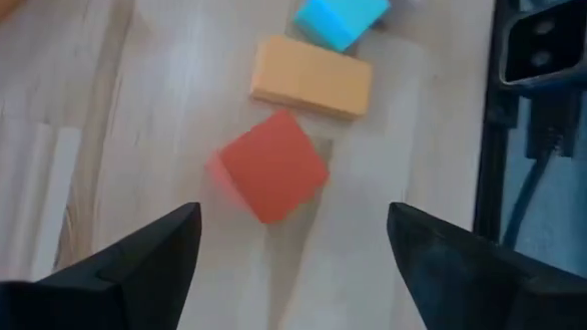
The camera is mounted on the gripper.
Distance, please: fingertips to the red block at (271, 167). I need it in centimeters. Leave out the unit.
2.0

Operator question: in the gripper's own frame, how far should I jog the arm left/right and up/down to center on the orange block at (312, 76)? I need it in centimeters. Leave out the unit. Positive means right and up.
1.1, 4.0

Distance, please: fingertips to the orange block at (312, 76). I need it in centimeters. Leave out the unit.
8.0

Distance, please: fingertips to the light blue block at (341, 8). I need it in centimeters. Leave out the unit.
10.1

